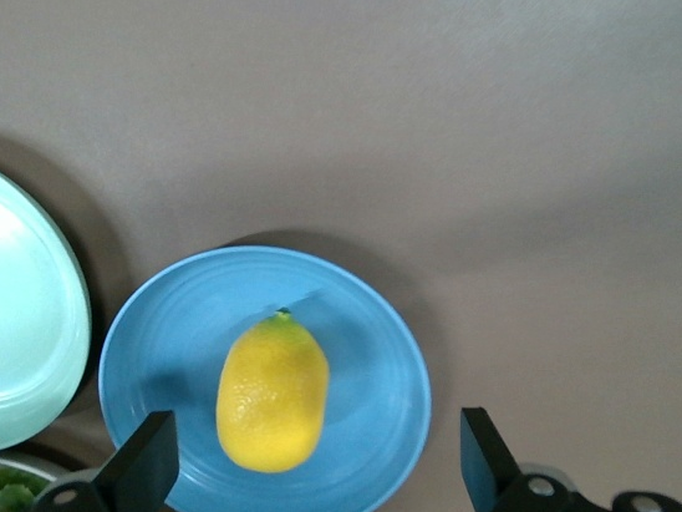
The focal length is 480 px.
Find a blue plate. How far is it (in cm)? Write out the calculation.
Location: (172, 334)
Edges: (100, 391), (429, 391)
Size in pixels = 429 - 100 = 329 px
Actual size ≈ 19.6 cm
Depth = focal length · actual size / size in pixels = 480 · 19.6 / 329 = 28.6 cm
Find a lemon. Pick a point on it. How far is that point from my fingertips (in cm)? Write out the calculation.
Where the fingertips would meet: at (319, 415), depth ≈ 16.4 cm
Lemon: at (275, 375), depth ≈ 24.4 cm
Ahead = object depth - fingertip depth = 24.4 - 16.4 = 8.0 cm
Right of the fingertips ≈ -2.8 cm
Down from the fingertips ≈ 0.9 cm
Total distance = √(ahead² + right² + down²) = √(8.0² + (-2.8)² + 0.9²) = 8.5 cm
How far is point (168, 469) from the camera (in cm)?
14.2
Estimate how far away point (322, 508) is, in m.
0.312
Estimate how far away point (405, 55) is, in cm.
25.6
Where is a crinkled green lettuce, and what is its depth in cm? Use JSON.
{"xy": [9, 490], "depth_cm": 32.1}
